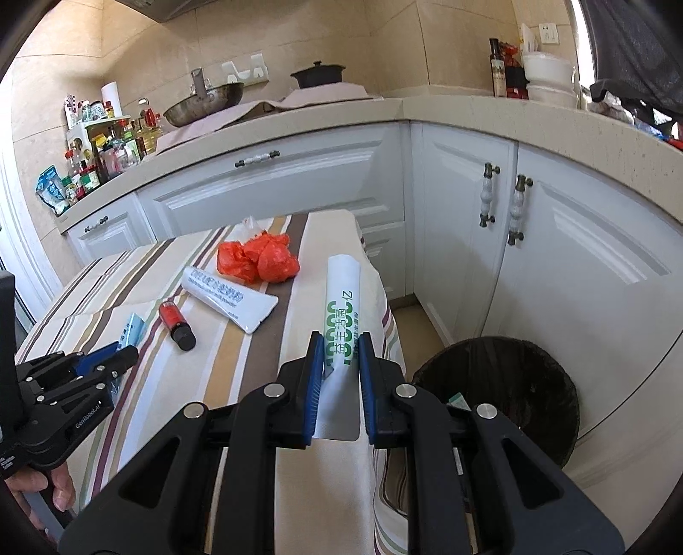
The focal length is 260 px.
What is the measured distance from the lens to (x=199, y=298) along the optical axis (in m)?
0.257

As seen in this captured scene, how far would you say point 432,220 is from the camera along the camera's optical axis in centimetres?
67.2

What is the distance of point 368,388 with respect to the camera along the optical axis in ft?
0.272

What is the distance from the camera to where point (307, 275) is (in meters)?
0.284

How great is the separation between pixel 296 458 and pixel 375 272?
0.204m

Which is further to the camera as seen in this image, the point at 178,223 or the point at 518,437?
the point at 178,223

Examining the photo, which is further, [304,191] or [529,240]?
[304,191]

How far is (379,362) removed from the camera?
9.7cm

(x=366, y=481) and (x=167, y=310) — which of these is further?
(x=167, y=310)

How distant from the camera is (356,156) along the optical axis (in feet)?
2.164

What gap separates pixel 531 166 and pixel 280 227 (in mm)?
399

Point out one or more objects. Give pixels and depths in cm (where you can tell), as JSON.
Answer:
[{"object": "long counter", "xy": [324, 124], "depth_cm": 57.7}, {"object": "black-lined round bin", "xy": [512, 380], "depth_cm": 35.2}, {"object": "white green-printed sachet", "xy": [343, 307], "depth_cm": 12.9}, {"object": "lid", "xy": [318, 70], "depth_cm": 69.0}, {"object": "big metal wok", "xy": [205, 104], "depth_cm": 62.6}, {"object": "tall dark bottle", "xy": [497, 68]}]

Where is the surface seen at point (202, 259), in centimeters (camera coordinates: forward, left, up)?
(36.0, 21.1, 2.5)

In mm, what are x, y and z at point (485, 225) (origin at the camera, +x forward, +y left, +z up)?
(414, -257, 90)

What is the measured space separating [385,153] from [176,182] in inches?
22.90

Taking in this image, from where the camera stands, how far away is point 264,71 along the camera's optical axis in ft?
2.705

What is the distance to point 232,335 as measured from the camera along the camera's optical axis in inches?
8.73

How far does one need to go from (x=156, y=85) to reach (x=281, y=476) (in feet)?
4.726
